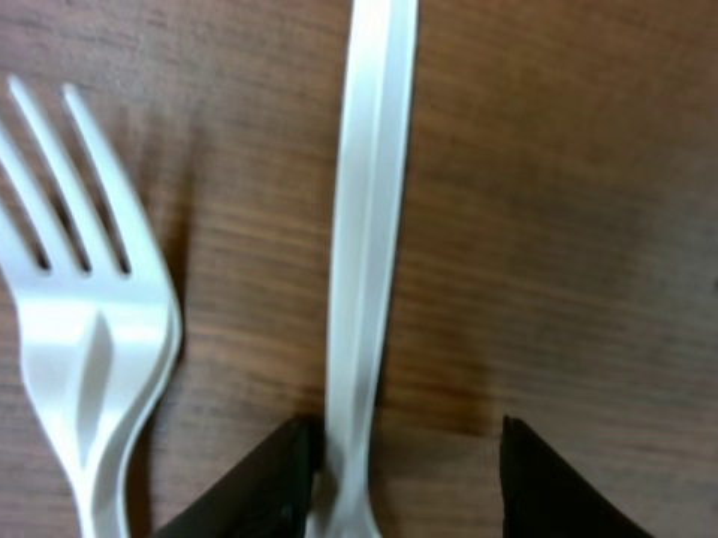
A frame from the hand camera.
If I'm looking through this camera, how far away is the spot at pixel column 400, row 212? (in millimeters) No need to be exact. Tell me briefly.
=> I'd estimate 88mm.
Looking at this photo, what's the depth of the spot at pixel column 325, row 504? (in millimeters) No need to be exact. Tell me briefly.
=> Depth: 101mm.
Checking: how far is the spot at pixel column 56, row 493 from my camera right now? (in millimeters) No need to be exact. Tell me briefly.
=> Depth: 100mm.
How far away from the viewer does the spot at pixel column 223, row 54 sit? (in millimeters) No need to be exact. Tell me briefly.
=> It's roughly 81mm from the lens.
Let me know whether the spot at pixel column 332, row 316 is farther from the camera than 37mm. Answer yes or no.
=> Yes
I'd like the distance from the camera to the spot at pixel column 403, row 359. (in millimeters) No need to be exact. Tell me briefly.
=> The spot at pixel column 403, row 359 sits about 95mm away.
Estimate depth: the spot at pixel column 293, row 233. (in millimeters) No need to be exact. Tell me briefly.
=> Its depth is about 89mm.
